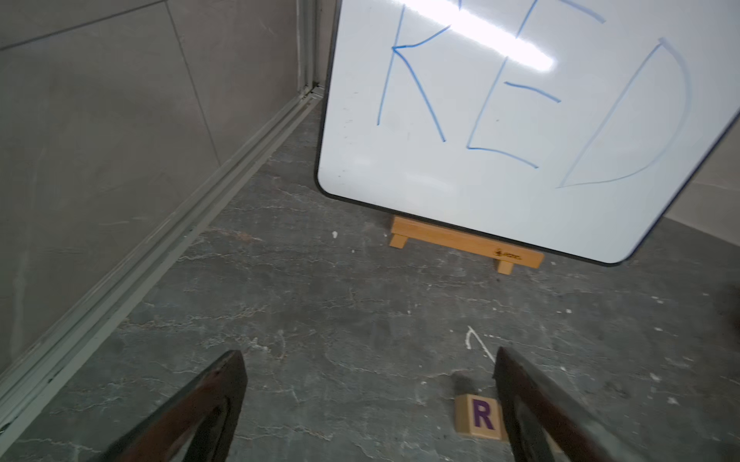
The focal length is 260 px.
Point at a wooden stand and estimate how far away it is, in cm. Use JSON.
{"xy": [510, 254], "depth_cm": 31.7}
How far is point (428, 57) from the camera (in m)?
0.250
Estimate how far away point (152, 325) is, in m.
0.257
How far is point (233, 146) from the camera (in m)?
0.451
